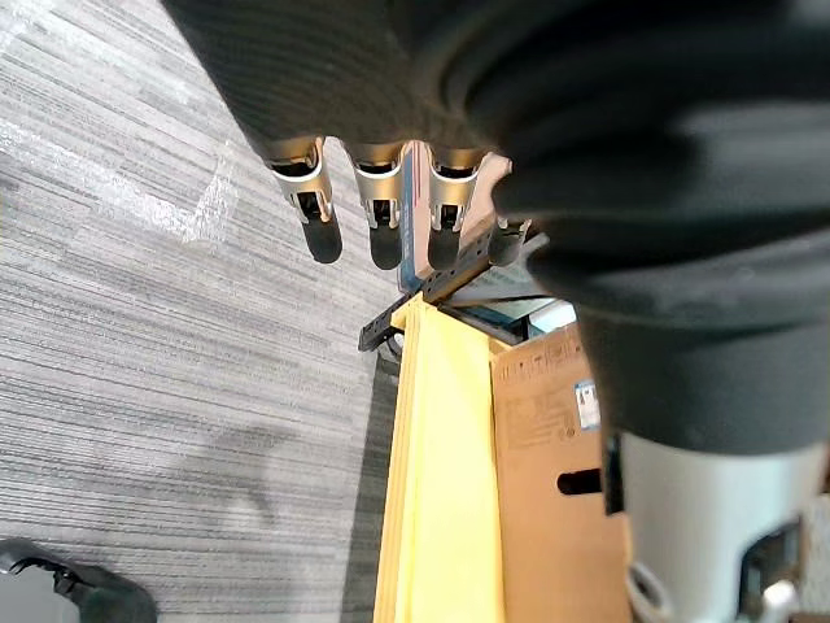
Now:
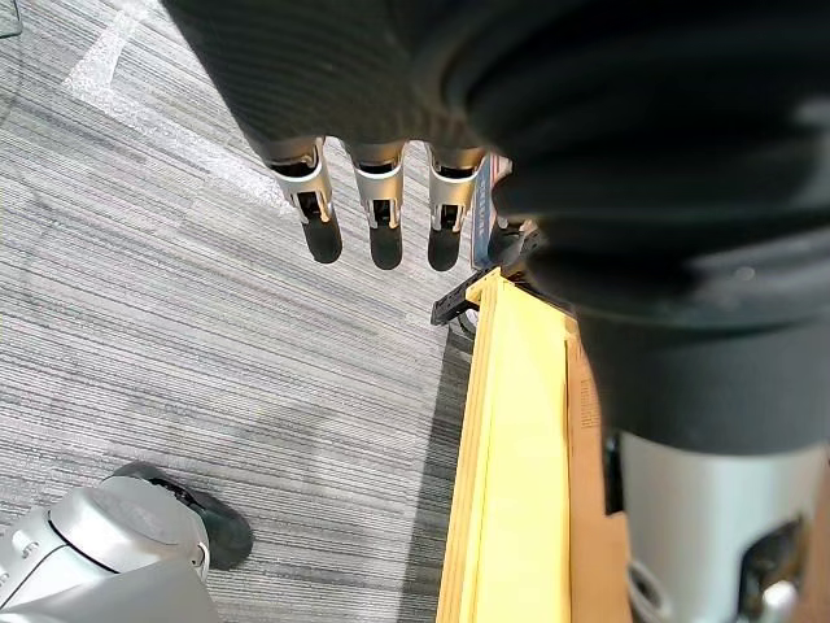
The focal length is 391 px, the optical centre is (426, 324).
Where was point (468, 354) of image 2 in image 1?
[397, 380]
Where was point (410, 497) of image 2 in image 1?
[342, 539]
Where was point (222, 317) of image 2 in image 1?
[113, 360]
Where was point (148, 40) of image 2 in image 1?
[26, 56]
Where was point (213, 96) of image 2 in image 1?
[103, 116]
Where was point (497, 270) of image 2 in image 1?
[419, 296]
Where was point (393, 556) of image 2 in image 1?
[325, 606]
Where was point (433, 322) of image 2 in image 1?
[361, 348]
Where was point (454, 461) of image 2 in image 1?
[386, 492]
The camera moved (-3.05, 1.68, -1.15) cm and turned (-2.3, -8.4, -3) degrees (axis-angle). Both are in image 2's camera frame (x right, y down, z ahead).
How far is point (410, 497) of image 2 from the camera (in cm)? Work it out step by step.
Match in image 1: (342, 539)
Lens distortion: small
Without the rotation = (342, 539) rotated by (2.3, 8.4, 3) degrees = (391, 512)
Parallax in x = 391 - 410 = -19 px
Pixels from centre = 391 - 426 = -35 px
Depth = (focal length * move right - pixels from centre * move ahead) / parallax = (391 * (-3.05) - (-35) * (-1.15)) / (-19) = (-1192.55 - 40.25) / (-19) = -1232.8 / (-19) = 64.9 cm
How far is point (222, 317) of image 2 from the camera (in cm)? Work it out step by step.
Match in image 1: (113, 360)
Lens distortion: small
Without the rotation = (113, 360) rotated by (2.3, 8.4, 3) degrees = (197, 328)
Parallax in x = 197 - 222 = -25 px
Pixels from centre = 197 - 426 = -229 px
Depth = (focal length * move right - pixels from centre * move ahead) / parallax = (391 * (-3.05) - (-229) * (-1.15)) / (-25) = (-1192.55 - 263.35) / (-25) = -1455.9 / (-25) = 58.2 cm
